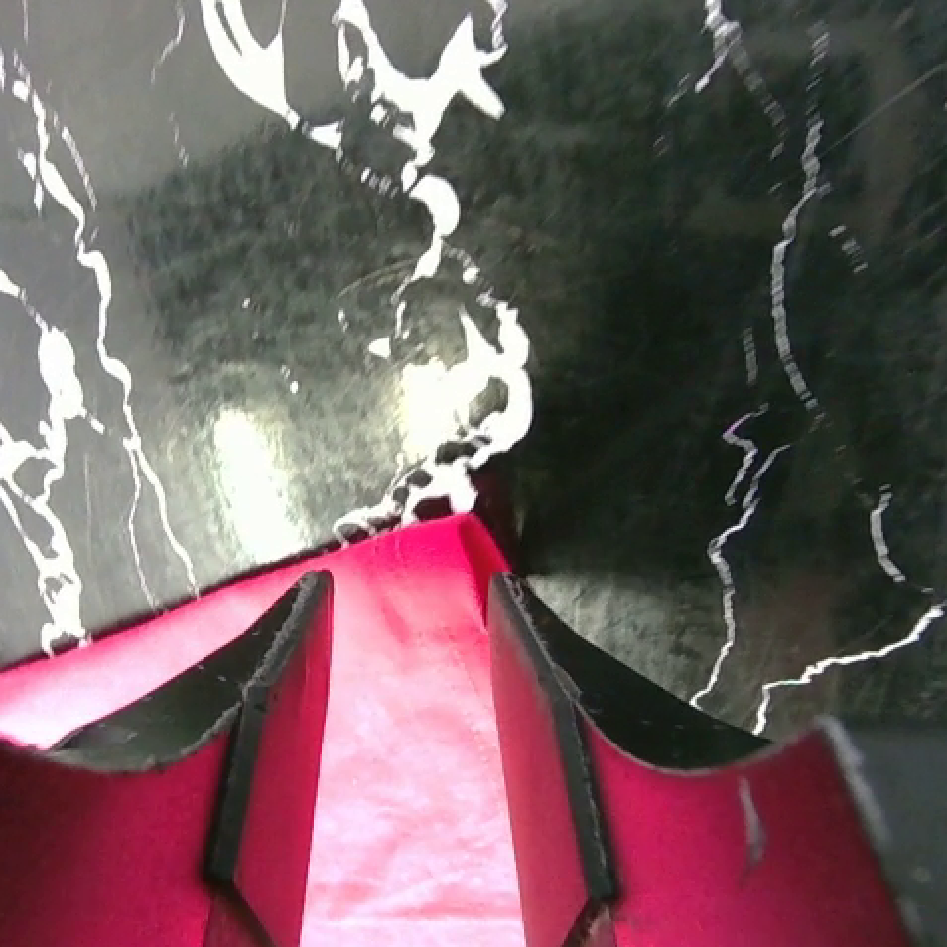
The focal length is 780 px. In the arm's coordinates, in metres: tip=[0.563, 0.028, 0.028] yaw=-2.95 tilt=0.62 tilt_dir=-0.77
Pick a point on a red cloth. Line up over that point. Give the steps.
Red cloth: at (411, 872)
Going straight down, the gripper lands at: (433, 556)
Gap right in the picture ≈ -0.007 m
Gap up in the picture ≈ -0.093 m
Picture right, in the arm's axes = (cos(yaw), sin(yaw)) = (cos(-2.95), sin(-2.95)) = (-0.982, -0.190)
Picture up, in the arm's axes = (-sin(yaw), cos(yaw)) = (0.190, -0.982)
Move = gap right × picture right + gap up × picture up = -0.007 × (-0.982, -0.190) + (-0.093) × (0.190, -0.982) = (-0.011, 0.093) m
New position = tip + move = (0.563, 0.028) + (-0.011, 0.093) = (0.552, 0.121) m
Distance to move = √((-0.011)² + 0.093²) = 0.094 m
Already lined up (within 0.02 m)? 0.094 ≥ 0.02, so no
